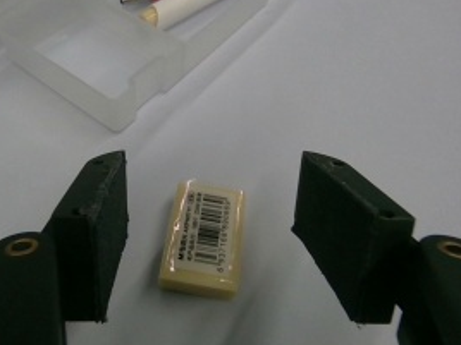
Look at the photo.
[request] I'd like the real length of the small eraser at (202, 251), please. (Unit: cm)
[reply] My estimate is 3.4 cm.
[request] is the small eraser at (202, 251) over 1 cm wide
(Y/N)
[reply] Y
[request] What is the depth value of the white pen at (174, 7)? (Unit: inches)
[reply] Somewhere near 7.0 in.
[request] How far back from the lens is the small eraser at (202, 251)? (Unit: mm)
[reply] About 109 mm.
